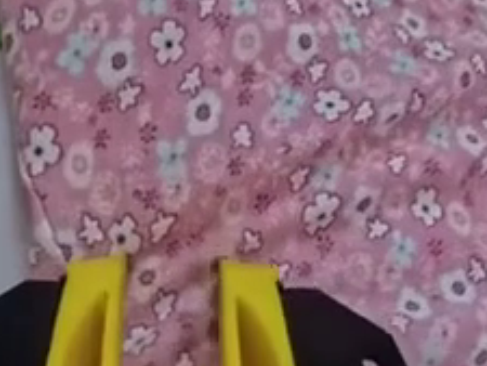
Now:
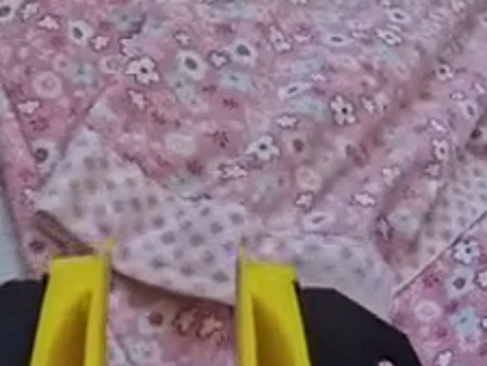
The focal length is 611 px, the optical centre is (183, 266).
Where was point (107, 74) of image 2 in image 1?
out of view
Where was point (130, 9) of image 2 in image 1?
out of view
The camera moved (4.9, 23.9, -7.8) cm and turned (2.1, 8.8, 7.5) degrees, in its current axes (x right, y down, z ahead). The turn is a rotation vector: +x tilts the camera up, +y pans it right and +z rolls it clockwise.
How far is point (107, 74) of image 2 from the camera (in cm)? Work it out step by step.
In image 1: out of view, so can't triangulate
Estimated depth ~ 23.9 cm
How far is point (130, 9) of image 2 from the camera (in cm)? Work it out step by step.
In image 1: out of view, so can't triangulate
Estimated depth ~ 25.4 cm
